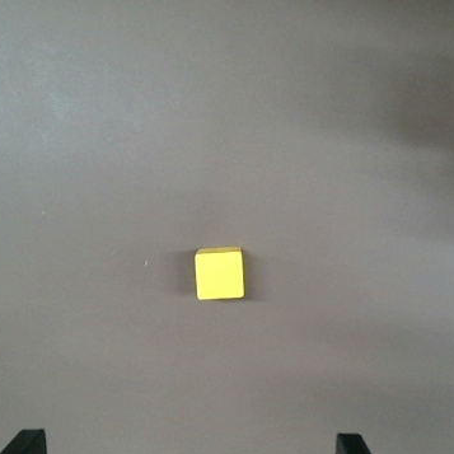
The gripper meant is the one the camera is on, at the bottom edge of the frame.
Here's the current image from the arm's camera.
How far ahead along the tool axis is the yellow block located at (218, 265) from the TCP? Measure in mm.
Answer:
358 millimetres
